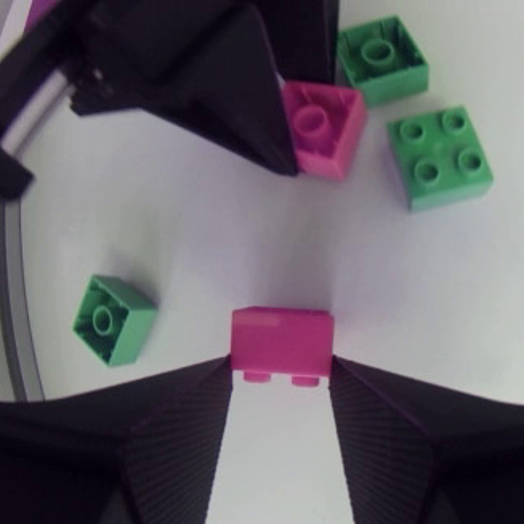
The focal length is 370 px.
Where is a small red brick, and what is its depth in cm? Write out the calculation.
Location: (281, 335)
Edge pixels: (231, 343), (332, 349)
Span in pixels = √((332 - 231)² + (349 - 343)²) = 101 px
Actual span ≈ 3.0 cm
Distance from the camera = focal length × actual span / span in pixels = 370 × 3.0 / 101 = 11.0 cm
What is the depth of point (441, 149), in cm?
11.2
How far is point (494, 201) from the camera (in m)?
0.123
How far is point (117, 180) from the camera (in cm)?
18.2
